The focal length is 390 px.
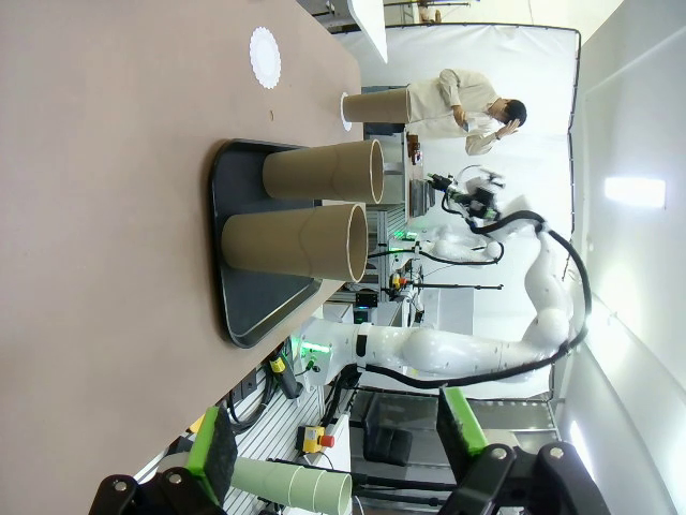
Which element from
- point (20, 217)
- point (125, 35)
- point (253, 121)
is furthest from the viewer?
point (253, 121)

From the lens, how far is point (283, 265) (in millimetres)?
419

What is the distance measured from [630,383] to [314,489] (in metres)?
2.824

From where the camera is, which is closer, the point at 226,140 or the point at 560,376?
the point at 226,140

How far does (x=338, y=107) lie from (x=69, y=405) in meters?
0.863

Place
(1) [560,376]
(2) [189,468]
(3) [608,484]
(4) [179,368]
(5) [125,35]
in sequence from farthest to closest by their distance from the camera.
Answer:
(1) [560,376]
(3) [608,484]
(4) [179,368]
(5) [125,35]
(2) [189,468]

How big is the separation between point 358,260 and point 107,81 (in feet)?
1.071

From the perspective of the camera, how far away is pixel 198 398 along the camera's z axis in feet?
1.338

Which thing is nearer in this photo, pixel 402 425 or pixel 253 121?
pixel 253 121

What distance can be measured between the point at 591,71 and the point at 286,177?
3927 mm

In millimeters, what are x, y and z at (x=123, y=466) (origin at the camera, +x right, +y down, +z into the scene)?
(-193, 182, 284)

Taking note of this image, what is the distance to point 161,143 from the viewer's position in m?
0.334

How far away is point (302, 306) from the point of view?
0.690m

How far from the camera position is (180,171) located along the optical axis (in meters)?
0.368

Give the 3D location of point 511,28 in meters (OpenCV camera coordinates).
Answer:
(1.453, -1.967, 2.579)

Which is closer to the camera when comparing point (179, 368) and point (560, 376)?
point (179, 368)

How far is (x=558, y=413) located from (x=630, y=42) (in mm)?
3605

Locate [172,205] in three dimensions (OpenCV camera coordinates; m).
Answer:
(-0.163, -0.060, 0.359)

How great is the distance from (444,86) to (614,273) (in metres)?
2.081

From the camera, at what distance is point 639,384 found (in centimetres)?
212.4

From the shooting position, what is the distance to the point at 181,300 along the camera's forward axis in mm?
383

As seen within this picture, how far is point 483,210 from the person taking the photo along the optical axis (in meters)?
1.072

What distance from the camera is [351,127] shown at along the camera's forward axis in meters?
1.022
